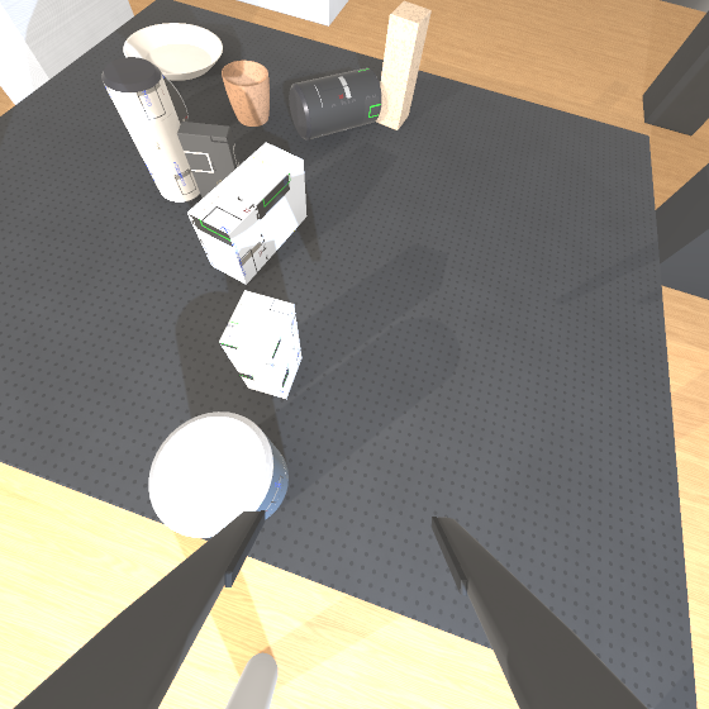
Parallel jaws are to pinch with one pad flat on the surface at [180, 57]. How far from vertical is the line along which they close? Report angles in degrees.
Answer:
0
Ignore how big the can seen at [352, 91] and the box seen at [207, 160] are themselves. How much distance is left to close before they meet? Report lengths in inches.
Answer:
5
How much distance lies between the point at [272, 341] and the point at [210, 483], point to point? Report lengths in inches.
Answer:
4
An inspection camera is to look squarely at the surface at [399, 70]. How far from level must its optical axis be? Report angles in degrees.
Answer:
0
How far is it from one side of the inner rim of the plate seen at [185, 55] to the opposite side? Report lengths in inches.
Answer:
6
